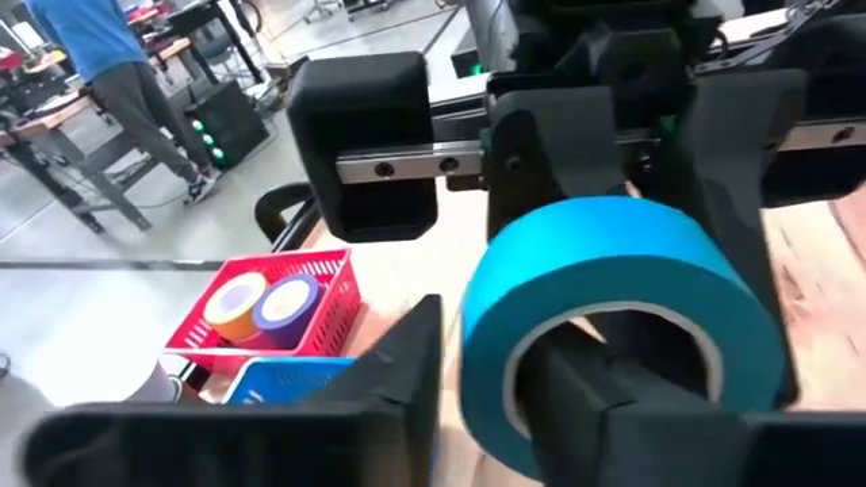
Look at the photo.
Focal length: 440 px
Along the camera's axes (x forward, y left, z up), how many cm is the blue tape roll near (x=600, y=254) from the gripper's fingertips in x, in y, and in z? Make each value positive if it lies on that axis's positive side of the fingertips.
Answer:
(-4.0, -1.6, 1.8)
